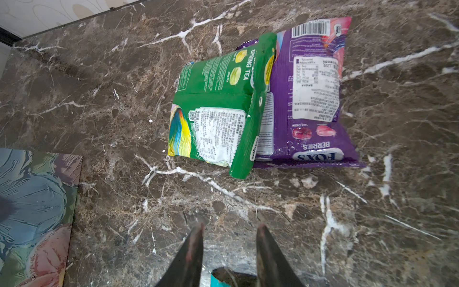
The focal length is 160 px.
(1) If the purple packet located at [310, 94] is the target, is a leftward correction in the camera view the wrong move?
Solution: Yes.
(2) After mirroring the image horizontally, which of the two has the larger x coordinate, the purple packet located at [310, 94] or the green packet located at [215, 107]?
Solution: The green packet.
